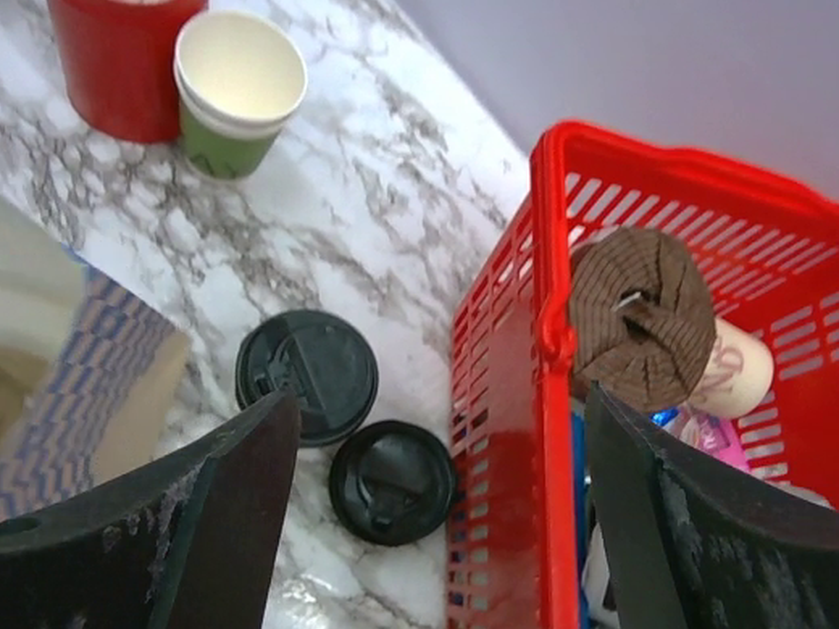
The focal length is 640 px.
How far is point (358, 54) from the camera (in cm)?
64.6
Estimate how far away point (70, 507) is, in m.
0.08
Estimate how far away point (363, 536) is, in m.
0.46
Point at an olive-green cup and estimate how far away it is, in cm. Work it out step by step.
Position in the image: (241, 73)
Endpoints: (240, 13), (240, 178)
Size in pixels = 178 - 13 = 165 px
Actual size ~ 12.5 cm
Depth = focal length * actual size / size in pixels = 640 * 12.5 / 165 = 48.5 cm
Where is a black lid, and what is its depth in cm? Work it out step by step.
Position in the image: (312, 355)
Endpoints: (247, 336), (369, 410)
Size in pixels = sqrt((369 - 247)**2 + (410 - 336)**2) = 143 px
Actual size ~ 8.7 cm
Depth = focal length * actual size / size in pixels = 640 * 8.7 / 143 = 38.9 cm
